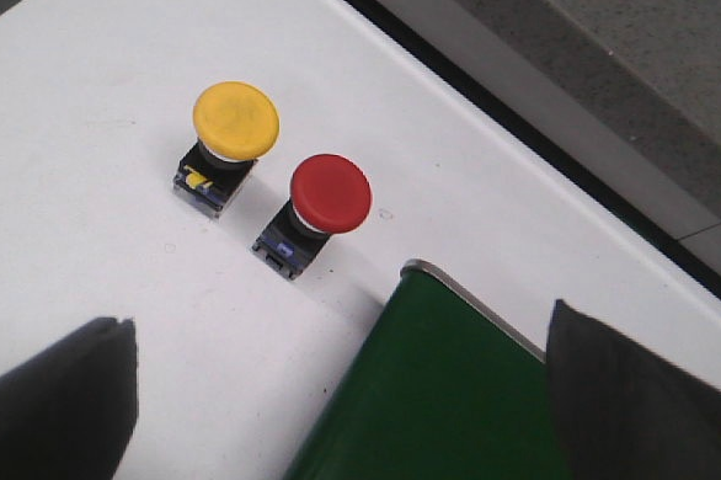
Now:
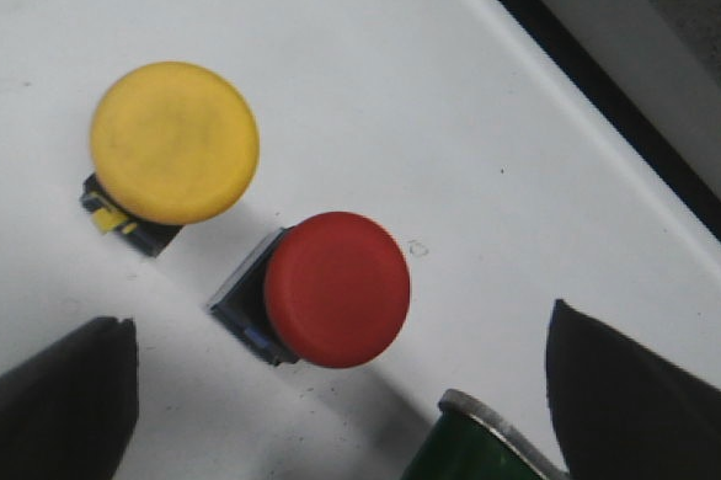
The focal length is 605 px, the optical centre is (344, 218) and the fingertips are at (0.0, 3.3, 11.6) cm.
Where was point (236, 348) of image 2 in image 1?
[272, 273]
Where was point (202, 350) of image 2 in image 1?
[251, 274]
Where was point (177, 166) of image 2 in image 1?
[239, 129]
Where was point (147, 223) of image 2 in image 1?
[221, 171]
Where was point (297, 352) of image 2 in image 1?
[310, 225]
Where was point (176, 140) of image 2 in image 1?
[237, 117]
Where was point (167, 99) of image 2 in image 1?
[230, 97]
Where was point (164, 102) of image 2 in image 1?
[229, 99]
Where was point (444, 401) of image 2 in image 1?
[405, 267]
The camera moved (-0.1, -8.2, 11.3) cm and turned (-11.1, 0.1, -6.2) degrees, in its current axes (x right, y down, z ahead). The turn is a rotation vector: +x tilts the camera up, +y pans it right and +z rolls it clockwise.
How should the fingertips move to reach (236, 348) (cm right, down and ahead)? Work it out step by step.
Same point in image 1: (272, 273)
Lens distortion: small
Corrected for the turn = (272, 273) rotated by (11.1, -0.1, 6.2) degrees = (272, 147)
Disparity in y = 147 - 348 = -201 px
Pixels from centre = 147 - 218 = -71 px
Depth = (focal length * move down - pixels from centre * move ahead) / disparity = (605 * (-8.2) - (-71) * 11.3) / (-201) = (-4961 - (-802.3)) / (-201) = -4158.7 / (-201) = 20.7 cm
Right of the camera = (x - centre x) * depth / focal length = (236 - 344) * 20.7 / 605 = -3.7 cm
Down from the camera = (y - centre y) * depth / focal length = (348 - 218) * 20.7 / 605 = 4.4 cm
Offset = (right, down, depth) - fingertips = (-3.7, 4.4, 20.7) - (0.0, 3.3, 11.6) = (-3.7, 1.1, 9.1) cm
Between the fingers? no
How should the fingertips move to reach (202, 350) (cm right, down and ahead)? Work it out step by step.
Same point in image 1: (251, 274)
Lens distortion: small
Corrected for the turn = (251, 274) rotated by (11.1, -0.1, 6.2) degrees = (251, 146)
Disparity in y = 146 - 350 = -204 px
Pixels from centre = 146 - 218 = -72 px
Depth = (focal length * move down - pixels from centre * move ahead) / disparity = (605 * (-8.2) - (-72) * 11.3) / (-204) = (-4961 - (-813.6)) / (-204) = -4147.4 / (-204) = 20.3 cm
Right of the camera = (x - centre x) * depth / focal length = (202 - 344) * 20.3 / 605 = -4.8 cm
Down from the camera = (y - centre y) * depth / focal length = (350 - 218) * 20.3 / 605 = 4.4 cm
Offset = (right, down, depth) - fingertips = (-4.8, 4.4, 20.3) - (0.0, 3.3, 11.6) = (-4.8, 1.1, 8.7) cm
Between the fingers? no
